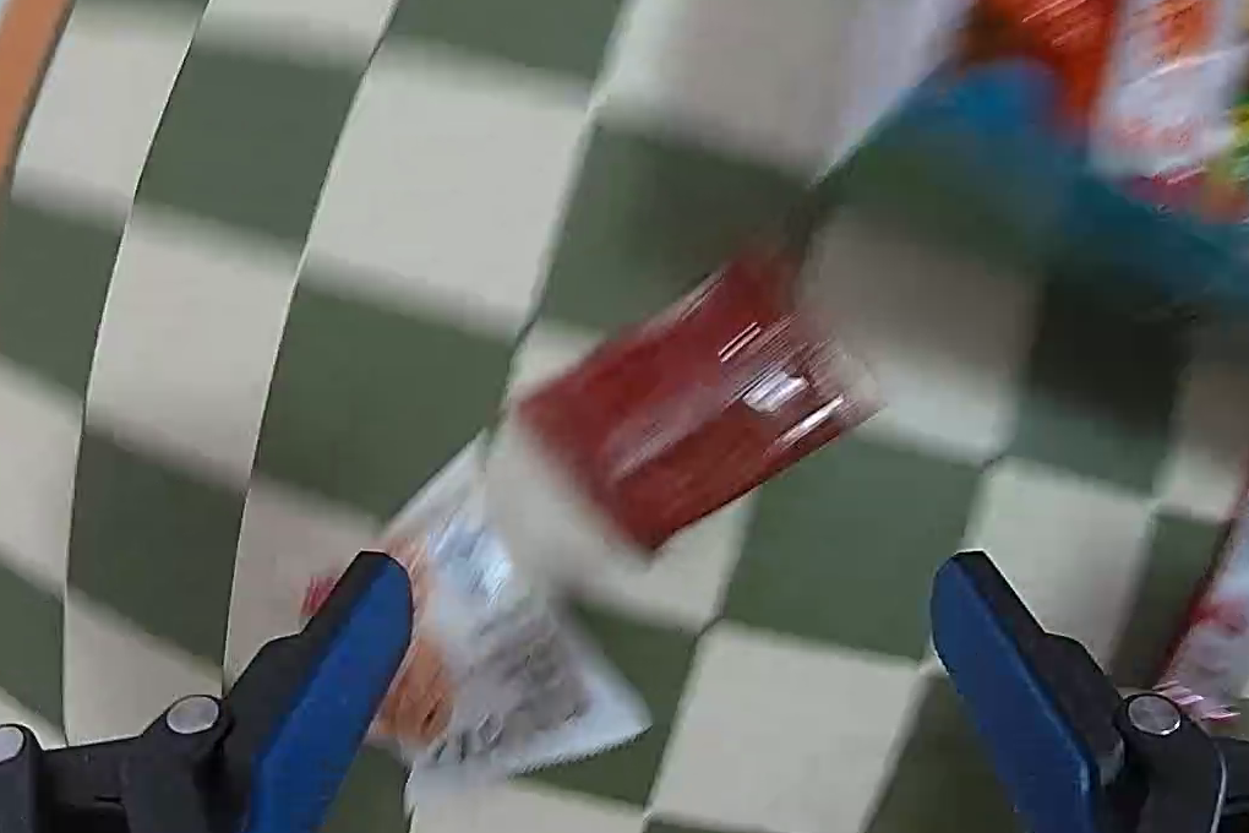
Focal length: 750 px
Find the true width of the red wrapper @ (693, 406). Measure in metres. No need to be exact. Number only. 0.06
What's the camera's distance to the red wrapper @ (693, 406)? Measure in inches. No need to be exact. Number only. 9
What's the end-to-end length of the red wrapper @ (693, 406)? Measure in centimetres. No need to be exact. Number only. 9
